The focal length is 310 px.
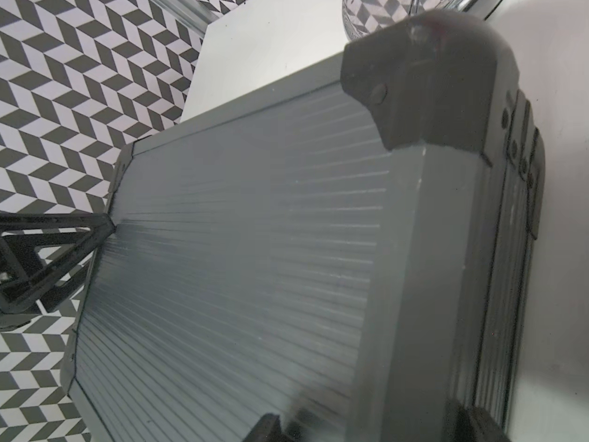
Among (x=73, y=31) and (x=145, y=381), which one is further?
(x=73, y=31)

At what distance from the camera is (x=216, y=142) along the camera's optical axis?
0.182 m

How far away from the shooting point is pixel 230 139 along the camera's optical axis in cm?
16.9

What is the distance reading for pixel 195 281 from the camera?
0.526 ft

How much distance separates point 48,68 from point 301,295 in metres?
0.583

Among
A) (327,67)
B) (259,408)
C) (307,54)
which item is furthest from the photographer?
(307,54)

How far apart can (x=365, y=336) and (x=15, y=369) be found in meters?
0.633

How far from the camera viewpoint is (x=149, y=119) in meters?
0.601

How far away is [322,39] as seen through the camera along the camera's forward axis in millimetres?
311

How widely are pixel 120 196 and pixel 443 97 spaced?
296mm

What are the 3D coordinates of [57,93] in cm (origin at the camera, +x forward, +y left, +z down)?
(52.6, 33.9, -17.1)

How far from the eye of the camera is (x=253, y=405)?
10.4 cm

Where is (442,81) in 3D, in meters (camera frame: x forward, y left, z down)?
(0.081, -0.040, -0.034)

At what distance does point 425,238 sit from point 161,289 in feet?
0.523

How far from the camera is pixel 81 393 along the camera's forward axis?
0.814 feet

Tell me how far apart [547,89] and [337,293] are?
157 mm

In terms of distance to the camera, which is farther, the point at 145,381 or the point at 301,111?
the point at 145,381

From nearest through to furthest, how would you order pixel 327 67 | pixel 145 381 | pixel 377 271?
pixel 377 271, pixel 327 67, pixel 145 381

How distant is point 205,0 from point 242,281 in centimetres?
55.5

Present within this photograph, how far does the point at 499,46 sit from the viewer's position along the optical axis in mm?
82

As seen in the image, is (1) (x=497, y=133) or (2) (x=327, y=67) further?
(2) (x=327, y=67)

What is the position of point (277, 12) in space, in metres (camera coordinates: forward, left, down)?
(0.392, 0.016, -0.227)

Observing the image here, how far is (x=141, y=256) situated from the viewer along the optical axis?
0.742 ft
